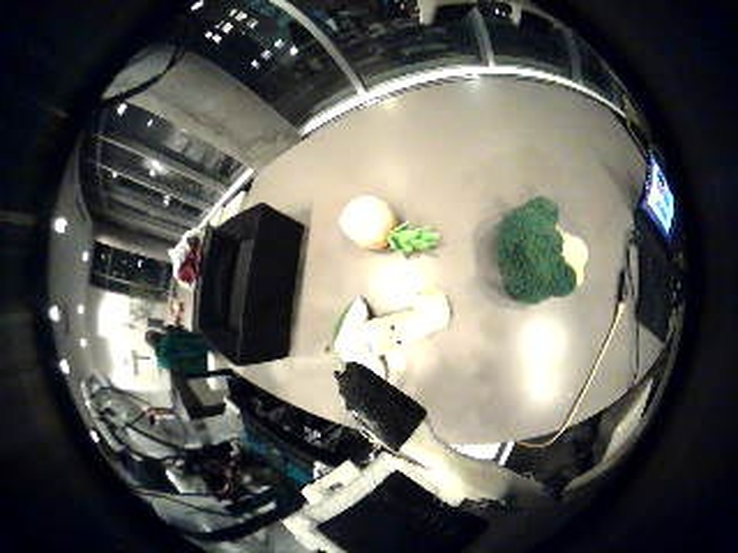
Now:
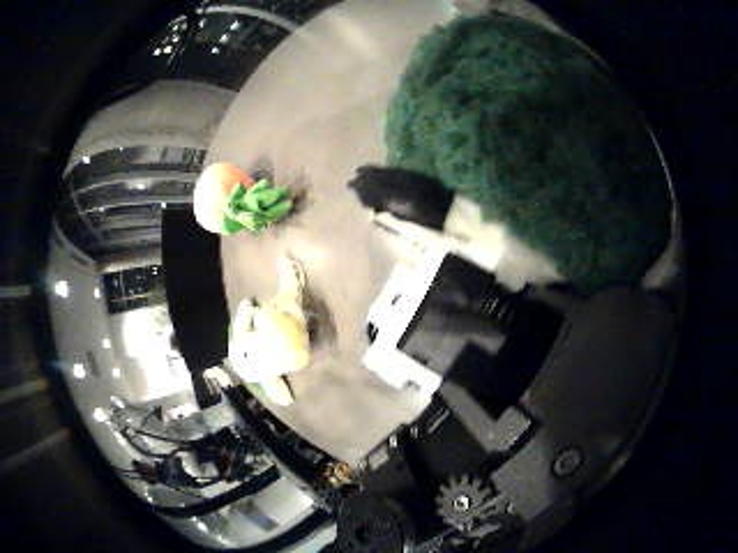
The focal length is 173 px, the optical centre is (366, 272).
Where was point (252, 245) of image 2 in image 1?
[374, 261]
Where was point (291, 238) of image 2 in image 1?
[425, 261]
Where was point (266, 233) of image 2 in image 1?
[397, 255]
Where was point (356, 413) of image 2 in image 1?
[456, 367]
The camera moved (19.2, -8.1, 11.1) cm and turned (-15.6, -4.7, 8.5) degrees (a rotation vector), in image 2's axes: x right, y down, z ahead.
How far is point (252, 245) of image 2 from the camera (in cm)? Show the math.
In image 1: (374, 261)
Lens distortion: too large to triangulate
Depth ≈ 21.2 cm
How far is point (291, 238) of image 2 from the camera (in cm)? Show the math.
In image 1: (425, 261)
Lens distortion: small
Without the rotation = (425, 261) rotated by (15.6, 4.7, -8.5) degrees = (440, 200)
Parallax in x = 440 - 291 = 149 px
Pixels from centre = 440 - 366 = 74 px
Depth = (focal length × move right - pixels from centre × move ahead) / parallax = (173 × 19.2 - 74 × 11.1) / 149 = (3321.6 - 821.4) / 149 = 2500.2 / 149 = 16.8 cm
